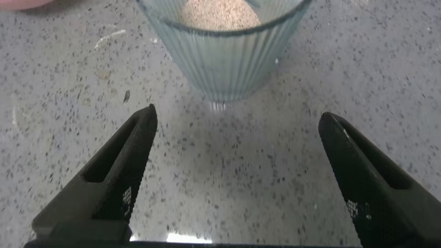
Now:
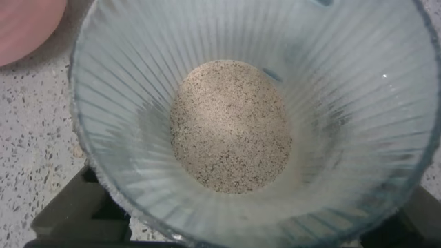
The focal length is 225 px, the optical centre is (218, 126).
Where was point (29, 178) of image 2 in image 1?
[66, 95]
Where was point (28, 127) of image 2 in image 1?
[62, 57]
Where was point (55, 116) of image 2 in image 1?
[82, 48]
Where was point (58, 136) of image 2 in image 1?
[85, 63]
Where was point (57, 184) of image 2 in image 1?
[87, 99]
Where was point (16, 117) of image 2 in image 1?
[51, 51]
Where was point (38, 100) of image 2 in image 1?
[68, 37]
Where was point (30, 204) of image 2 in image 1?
[68, 114]
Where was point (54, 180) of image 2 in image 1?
[84, 97]
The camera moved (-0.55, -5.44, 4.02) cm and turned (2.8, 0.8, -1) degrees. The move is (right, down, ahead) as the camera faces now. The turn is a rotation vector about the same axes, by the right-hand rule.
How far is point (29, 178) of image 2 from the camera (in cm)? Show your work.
Same point in image 1: (66, 95)
Lens distortion: small
Corrected for the turn = (66, 95) rotated by (-2.8, -0.8, 1) degrees = (63, 103)
Parallax in y = 103 - 178 = -75 px
Pixels from centre = 103 - 126 = -23 px
Depth = (focal length * move down - pixels from centre * move ahead) / parallax = (225 * (-5.44) - (-23) * 4.02) / (-75) = (-1224 - (-92.46)) / (-75) = -1131.54 / (-75) = 15.1 cm
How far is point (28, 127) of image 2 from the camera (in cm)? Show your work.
Same point in image 1: (62, 57)
Lens distortion: small
Corrected for the turn = (62, 57) rotated by (-2.8, -0.8, 1) degrees = (61, 66)
Parallax in y = 66 - 127 = -61 px
Pixels from centre = 66 - 126 = -60 px
Depth = (focal length * move down - pixels from centre * move ahead) / parallax = (225 * (-5.44) - (-60) * 4.02) / (-61) = (-1224 - (-241.2)) / (-61) = -982.8 / (-61) = 16.1 cm
